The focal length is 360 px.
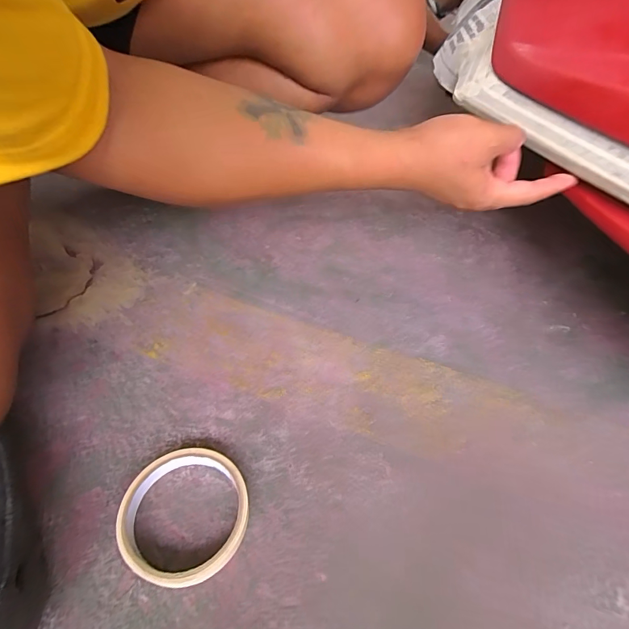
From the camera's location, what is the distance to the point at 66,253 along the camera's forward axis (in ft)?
1.532

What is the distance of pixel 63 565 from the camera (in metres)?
0.257

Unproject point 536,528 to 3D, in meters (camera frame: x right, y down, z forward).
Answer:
(0.182, 0.175, 0.297)

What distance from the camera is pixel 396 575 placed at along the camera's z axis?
10.39 inches

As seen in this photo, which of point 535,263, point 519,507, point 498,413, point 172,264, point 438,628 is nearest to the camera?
point 438,628

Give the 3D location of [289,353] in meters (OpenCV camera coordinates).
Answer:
(-0.026, 0.042, 0.389)

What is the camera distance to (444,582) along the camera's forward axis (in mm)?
264

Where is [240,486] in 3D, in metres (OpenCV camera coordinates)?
(-0.057, 0.132, 0.278)

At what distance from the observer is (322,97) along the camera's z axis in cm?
39.4

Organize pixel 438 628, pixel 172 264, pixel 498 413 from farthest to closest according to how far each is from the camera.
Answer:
pixel 172 264, pixel 498 413, pixel 438 628

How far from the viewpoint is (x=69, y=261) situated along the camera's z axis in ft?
1.502

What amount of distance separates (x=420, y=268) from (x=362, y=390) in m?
0.222

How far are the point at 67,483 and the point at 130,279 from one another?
0.234m

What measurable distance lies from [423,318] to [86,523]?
0.382 metres

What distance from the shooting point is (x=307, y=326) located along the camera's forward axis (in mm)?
419

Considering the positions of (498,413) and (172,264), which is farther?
(172,264)

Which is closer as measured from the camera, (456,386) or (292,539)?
(292,539)

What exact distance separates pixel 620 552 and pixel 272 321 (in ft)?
1.209

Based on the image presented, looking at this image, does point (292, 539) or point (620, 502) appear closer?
point (292, 539)

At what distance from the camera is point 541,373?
40.0 cm

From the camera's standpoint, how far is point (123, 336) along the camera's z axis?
0.387m

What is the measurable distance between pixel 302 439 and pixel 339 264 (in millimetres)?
252

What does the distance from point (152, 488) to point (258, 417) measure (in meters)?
0.100
